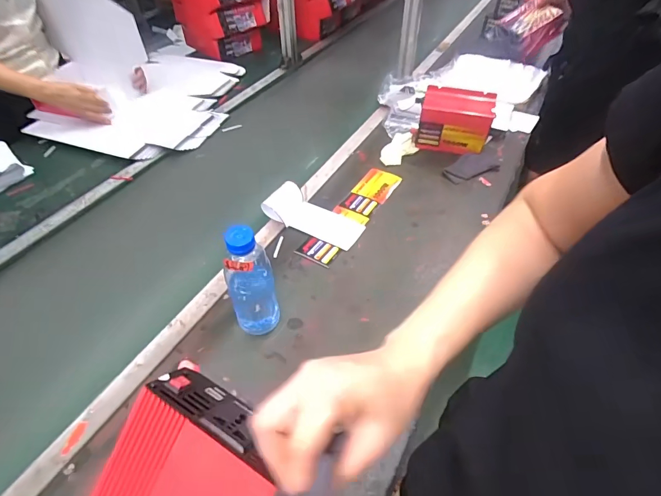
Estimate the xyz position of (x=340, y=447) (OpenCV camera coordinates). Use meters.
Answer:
(0.007, 0.129, 0.253)

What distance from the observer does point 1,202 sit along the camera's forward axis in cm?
84.5

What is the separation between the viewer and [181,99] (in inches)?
45.36

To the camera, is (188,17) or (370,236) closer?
(370,236)

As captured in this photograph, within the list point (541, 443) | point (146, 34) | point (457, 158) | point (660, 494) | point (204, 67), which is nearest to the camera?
point (660, 494)

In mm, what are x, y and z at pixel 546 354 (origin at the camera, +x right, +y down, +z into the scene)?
(121, 60, 221)

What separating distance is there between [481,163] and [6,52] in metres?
1.19

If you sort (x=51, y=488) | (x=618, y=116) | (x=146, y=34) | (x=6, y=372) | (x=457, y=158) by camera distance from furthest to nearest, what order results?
(x=146, y=34) > (x=457, y=158) > (x=6, y=372) > (x=51, y=488) > (x=618, y=116)

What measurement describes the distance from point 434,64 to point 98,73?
1.12m

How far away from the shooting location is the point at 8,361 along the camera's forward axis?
2.162 feet

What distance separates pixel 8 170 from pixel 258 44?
87.3 cm

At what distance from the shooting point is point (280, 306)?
698 mm

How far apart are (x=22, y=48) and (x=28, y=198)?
0.41 m

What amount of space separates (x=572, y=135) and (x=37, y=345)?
1501mm

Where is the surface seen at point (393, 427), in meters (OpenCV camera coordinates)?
(0.040, 0.116, 0.253)

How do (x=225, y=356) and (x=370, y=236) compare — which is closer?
(x=225, y=356)

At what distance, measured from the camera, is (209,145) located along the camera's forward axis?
1.02 metres

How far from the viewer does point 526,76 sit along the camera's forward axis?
1.30m

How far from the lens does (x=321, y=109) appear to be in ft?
4.42

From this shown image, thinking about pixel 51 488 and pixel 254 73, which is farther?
pixel 254 73

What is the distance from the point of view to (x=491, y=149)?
101.8cm

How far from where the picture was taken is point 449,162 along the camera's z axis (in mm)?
1006

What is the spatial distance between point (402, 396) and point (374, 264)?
512mm
